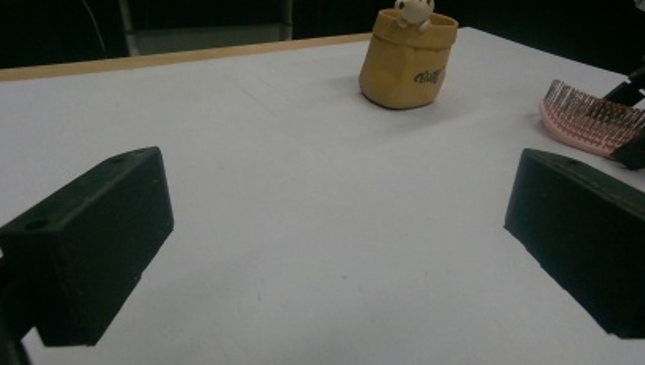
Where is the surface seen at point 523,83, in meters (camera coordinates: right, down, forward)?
(0.258, -0.127, 0.442)

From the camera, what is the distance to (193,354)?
0.444 ft

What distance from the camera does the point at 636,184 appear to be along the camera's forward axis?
27.1 centimetres

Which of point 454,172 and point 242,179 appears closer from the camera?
point 242,179

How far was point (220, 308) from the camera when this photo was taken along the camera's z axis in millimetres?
152

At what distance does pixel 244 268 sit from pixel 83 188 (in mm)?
118

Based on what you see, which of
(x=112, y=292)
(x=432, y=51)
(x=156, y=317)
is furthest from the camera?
(x=432, y=51)

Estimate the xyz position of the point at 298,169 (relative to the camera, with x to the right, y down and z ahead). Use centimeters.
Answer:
(-1.7, -0.9, 24.3)

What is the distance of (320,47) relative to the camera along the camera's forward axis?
49.0cm

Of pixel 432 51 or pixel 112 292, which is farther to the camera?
pixel 432 51

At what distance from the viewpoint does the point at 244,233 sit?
0.189 meters

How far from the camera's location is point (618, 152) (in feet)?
0.919

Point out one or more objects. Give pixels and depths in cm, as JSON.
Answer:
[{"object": "hairbrush", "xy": [590, 121], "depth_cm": 31.2}]

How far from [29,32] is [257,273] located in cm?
157.0

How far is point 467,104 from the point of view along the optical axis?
0.369 meters

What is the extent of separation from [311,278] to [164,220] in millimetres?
103

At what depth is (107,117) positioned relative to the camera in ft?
0.901

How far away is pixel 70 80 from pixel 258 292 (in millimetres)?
302
